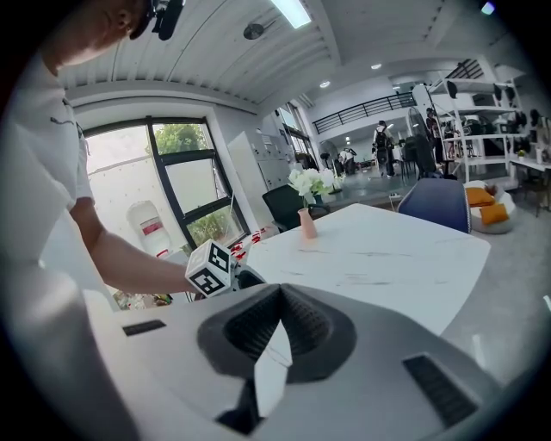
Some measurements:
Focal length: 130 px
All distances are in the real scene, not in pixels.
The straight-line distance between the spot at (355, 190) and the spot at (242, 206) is 2.719 metres.
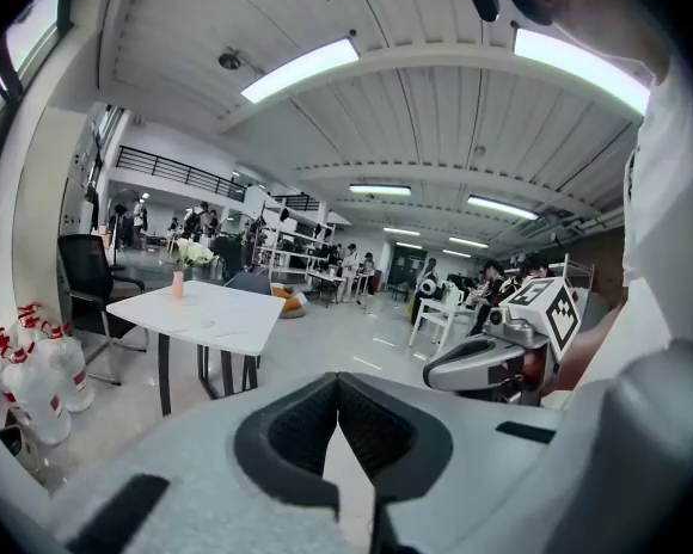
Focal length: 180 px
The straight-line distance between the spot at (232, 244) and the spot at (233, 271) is 0.470 metres.
